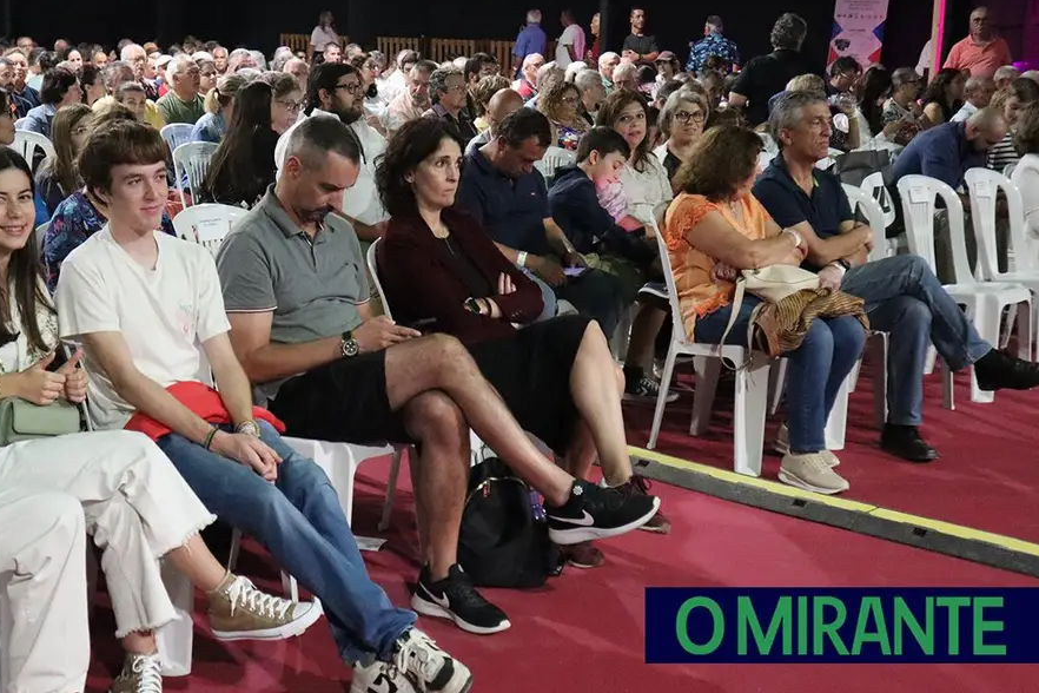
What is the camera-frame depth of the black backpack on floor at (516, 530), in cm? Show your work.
Edge pixels: (494, 456), (494, 587)
True size across the view ≈ 30.9 cm
Apparent size = 587 − 456 = 131 px
Focal length ≈ 1420 px
Depth = focal length × true size ÷ apparent size = 1420 × 30.9 ÷ 131 = 334.9 cm
